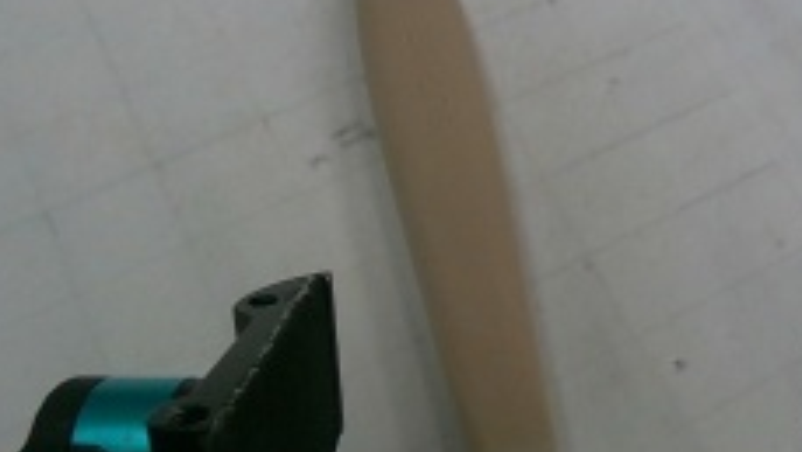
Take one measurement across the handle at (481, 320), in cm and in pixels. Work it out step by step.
True span ≈ 2.0 cm
Endpoints: (431, 333), (533, 307)
Apparent span = √((533 - 431)² + (333 - 307)²) = 105 px
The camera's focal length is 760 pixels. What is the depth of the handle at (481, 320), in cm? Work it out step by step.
Distance = focal length · true span / apparent span = 760 · 2.0 / 105 = 14.5 cm
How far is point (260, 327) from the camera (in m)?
0.084
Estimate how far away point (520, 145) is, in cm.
16.1
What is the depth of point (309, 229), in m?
0.151
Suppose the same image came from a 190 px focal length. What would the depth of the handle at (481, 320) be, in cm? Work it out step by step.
Distance = focal length · true span / apparent span = 190 · 2.0 / 105 = 3.6 cm
